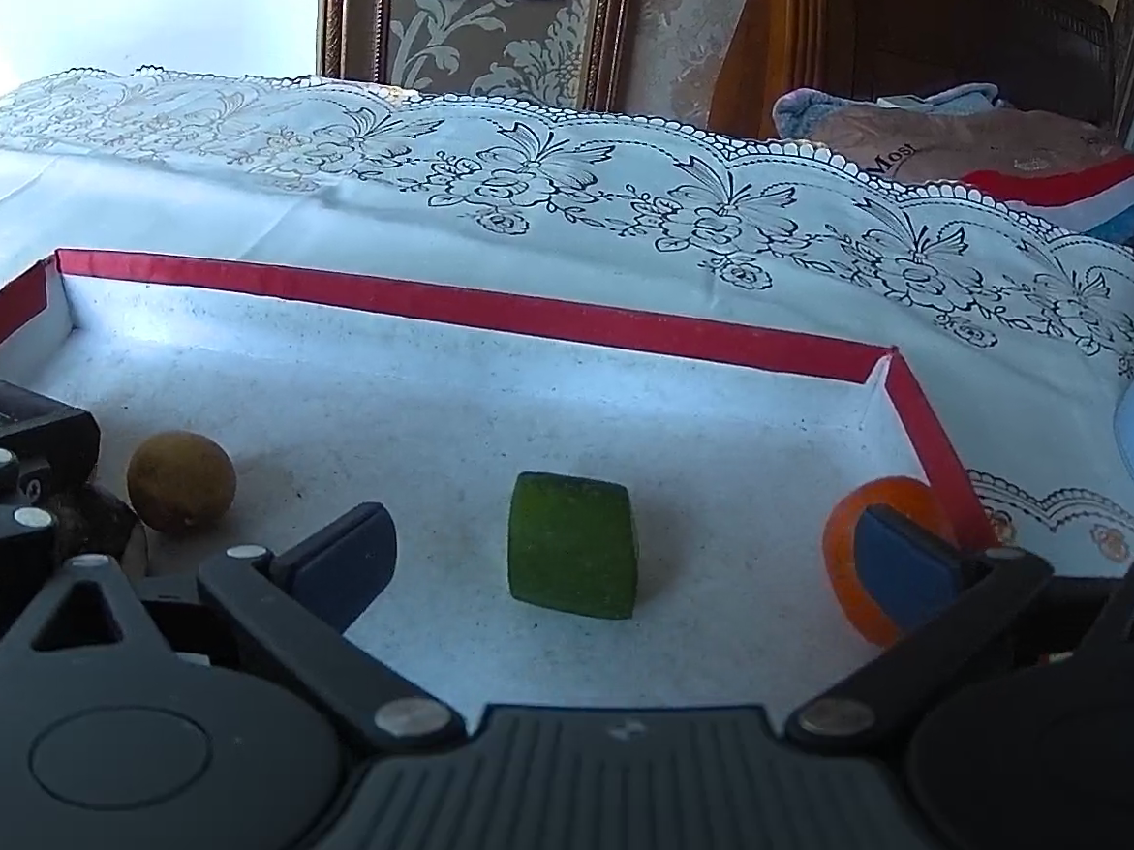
<question>If the photo were flipped horizontally, which side would the round brown fruit at (181,480) be on, left or right?</question>
<answer>right</answer>
<question>After a horizontal flip (left swapped with right), which half of the image would the round brown fruit at (181,480) be in, right or left?</question>
<answer>right</answer>
